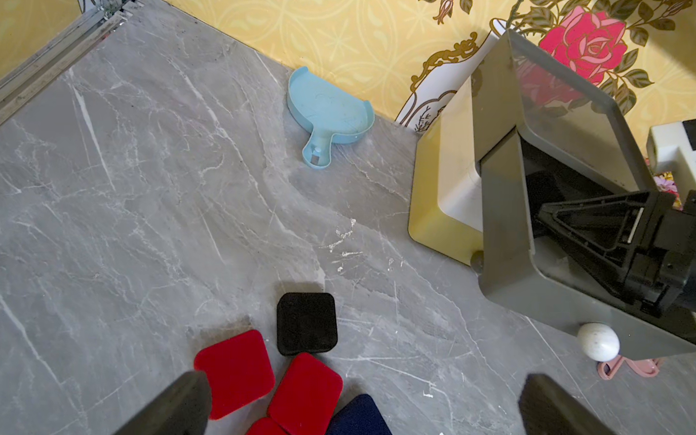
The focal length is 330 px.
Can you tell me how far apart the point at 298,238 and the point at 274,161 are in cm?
10.8

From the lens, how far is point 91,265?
0.309 metres

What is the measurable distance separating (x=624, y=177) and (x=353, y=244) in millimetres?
315

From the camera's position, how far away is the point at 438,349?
0.409 meters

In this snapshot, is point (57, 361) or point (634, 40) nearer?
point (57, 361)

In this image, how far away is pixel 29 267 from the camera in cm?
29.1

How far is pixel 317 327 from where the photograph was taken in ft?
1.117

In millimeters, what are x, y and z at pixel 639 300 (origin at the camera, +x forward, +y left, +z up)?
(256, -232, -61)

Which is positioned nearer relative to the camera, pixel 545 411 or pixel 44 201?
pixel 545 411

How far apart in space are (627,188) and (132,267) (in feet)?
1.634

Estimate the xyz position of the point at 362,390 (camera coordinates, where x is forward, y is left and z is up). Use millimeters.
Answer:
(353, -16, -169)

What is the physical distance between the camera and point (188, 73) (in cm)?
45.1

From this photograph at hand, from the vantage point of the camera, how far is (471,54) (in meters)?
0.498

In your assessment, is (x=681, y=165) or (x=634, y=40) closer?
(x=681, y=165)

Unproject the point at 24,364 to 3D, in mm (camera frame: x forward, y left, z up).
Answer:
(263, 244, -103)

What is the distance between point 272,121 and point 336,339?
0.959 feet

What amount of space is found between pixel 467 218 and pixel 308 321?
0.223m

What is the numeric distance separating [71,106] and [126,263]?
185 mm

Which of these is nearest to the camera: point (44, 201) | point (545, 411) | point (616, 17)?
point (545, 411)

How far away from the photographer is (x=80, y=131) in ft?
1.176

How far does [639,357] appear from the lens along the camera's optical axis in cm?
30.9

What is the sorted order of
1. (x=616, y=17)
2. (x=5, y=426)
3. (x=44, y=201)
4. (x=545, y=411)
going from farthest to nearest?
(x=616, y=17), (x=44, y=201), (x=5, y=426), (x=545, y=411)

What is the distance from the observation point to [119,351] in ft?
0.949
